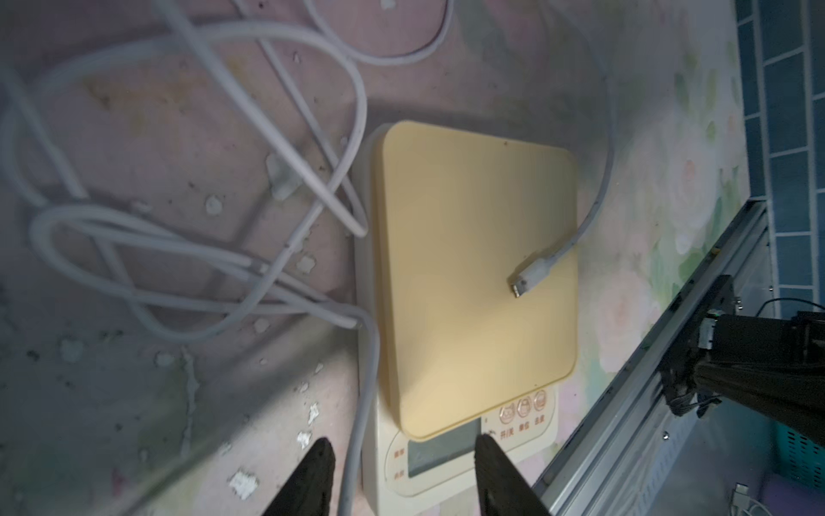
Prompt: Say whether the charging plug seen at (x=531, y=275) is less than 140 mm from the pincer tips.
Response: Yes.

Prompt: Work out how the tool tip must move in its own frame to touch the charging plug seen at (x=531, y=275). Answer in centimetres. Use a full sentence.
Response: The hand-frame displacement from the fingertips to the charging plug seen at (x=531, y=275) is 6.6 cm to the right, 2.1 cm up and 7.0 cm forward.

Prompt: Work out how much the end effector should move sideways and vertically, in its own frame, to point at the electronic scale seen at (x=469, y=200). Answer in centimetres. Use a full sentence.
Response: The sideways and vertical offset from the gripper's axis to the electronic scale seen at (x=469, y=200) is 2.9 cm to the right and 5.8 cm up.

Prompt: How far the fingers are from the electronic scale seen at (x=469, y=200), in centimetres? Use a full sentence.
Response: The gap between the jaw tips and the electronic scale seen at (x=469, y=200) is about 9.4 cm.

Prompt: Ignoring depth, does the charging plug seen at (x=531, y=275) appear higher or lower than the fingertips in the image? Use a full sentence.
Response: The charging plug seen at (x=531, y=275) is higher in the image.

